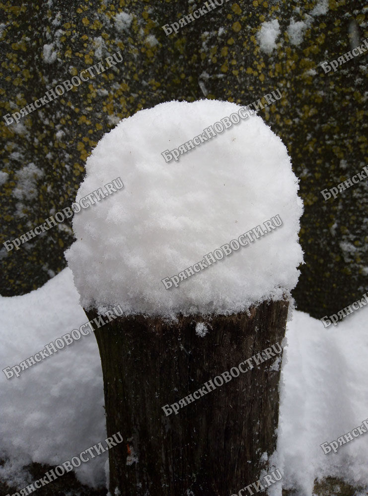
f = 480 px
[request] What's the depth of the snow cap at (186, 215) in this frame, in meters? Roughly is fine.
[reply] 0.33
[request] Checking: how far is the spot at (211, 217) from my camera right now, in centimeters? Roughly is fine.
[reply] 33
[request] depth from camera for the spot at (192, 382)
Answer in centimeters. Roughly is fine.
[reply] 34
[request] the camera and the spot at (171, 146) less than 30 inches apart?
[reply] yes
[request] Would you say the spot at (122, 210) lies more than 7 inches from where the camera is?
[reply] yes
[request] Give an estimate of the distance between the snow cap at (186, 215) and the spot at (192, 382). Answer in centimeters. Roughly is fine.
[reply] 12
